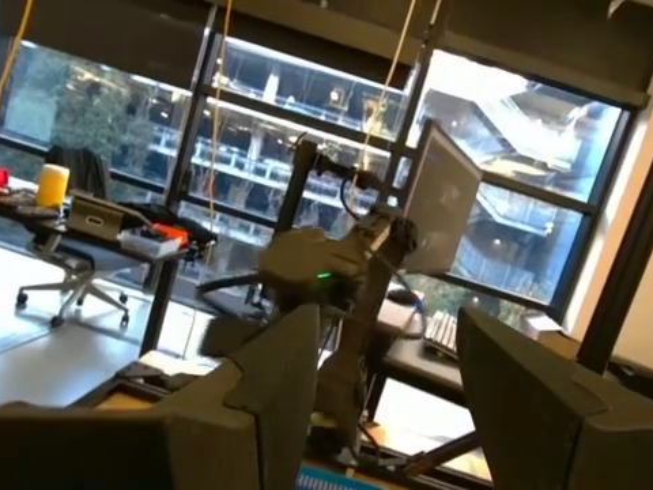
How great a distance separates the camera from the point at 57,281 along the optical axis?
123.37 inches

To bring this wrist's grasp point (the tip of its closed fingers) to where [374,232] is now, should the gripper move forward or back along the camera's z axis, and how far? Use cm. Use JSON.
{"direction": "forward", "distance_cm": 50.1}

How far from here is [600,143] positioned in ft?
10.859

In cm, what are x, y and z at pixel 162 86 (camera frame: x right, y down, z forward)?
(-128.4, -124.5, 352.7)

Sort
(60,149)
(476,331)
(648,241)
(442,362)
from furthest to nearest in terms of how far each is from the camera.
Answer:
1. (60,149)
2. (442,362)
3. (648,241)
4. (476,331)

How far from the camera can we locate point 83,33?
136.59 inches

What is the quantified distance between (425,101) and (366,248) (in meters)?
3.119

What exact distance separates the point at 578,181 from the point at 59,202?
350.2 cm

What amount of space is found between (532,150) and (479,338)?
3726 mm

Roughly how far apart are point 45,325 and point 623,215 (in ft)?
12.745

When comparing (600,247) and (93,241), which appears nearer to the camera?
(93,241)

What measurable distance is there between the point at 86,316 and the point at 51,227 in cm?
122.0

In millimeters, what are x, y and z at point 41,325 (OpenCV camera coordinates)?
(-1687, 482, 2675)

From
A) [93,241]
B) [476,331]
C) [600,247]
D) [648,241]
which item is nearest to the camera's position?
[476,331]

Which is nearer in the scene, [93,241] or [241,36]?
[93,241]

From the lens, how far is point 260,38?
3.355 meters

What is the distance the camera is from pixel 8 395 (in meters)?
2.005

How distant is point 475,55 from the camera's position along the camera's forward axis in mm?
3214

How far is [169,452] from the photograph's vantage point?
0.036 meters

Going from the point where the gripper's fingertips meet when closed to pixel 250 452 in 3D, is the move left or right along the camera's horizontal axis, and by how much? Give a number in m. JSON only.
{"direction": "left", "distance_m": 0.026}

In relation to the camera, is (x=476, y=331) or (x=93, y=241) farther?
(x=93, y=241)

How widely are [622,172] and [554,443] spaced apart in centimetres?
382.1

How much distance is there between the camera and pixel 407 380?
1086 mm

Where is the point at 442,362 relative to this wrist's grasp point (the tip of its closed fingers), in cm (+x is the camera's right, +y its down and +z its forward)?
(30.3, 30.2, 107.5)

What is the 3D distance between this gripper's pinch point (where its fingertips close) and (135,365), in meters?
0.829

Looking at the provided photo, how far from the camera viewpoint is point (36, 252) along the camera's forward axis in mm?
2837

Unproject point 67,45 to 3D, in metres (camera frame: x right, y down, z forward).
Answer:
(-1.999, -1.540, 3.494)
